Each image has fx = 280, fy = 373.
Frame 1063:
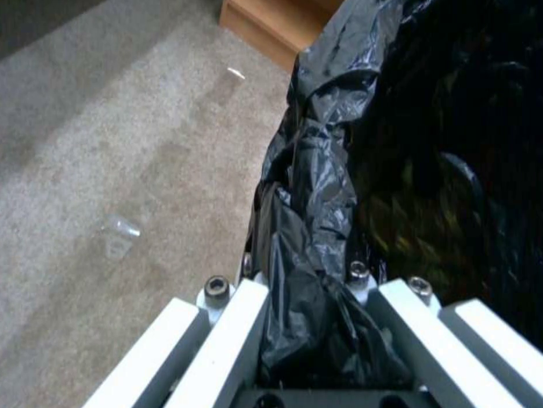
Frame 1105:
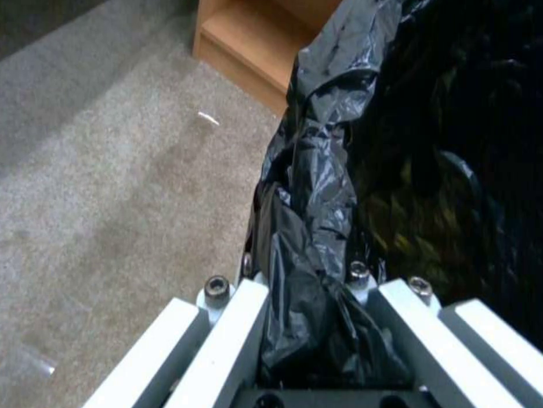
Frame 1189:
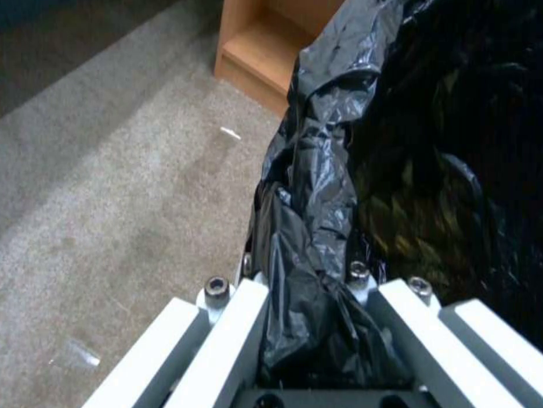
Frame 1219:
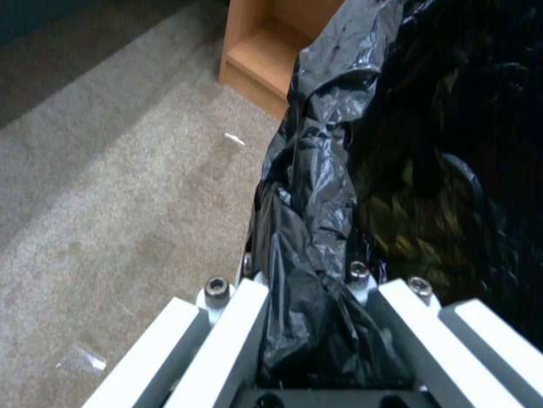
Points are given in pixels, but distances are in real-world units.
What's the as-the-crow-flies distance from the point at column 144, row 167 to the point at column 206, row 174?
0.117 m.
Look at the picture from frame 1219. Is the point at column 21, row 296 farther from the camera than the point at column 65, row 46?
No.
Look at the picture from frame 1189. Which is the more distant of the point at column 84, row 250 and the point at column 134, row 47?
The point at column 134, row 47.
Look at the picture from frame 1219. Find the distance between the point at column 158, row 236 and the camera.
0.480 m.
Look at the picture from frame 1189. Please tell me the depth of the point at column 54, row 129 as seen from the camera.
0.507 m.
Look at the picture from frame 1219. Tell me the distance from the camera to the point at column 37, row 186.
0.455 m.
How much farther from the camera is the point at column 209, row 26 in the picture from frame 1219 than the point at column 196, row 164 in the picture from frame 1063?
0.306 m.
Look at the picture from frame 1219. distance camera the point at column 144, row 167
0.538 m.
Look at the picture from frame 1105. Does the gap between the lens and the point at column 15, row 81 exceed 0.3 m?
Yes.
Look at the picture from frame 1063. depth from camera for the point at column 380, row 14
0.140 m.
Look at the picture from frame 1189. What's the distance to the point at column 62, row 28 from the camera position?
0.642 m.
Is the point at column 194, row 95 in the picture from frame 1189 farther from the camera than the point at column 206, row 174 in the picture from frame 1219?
Yes.
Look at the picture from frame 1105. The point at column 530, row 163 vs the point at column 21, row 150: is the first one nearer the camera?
Yes.
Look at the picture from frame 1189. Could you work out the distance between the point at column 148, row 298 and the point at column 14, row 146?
0.309 m.
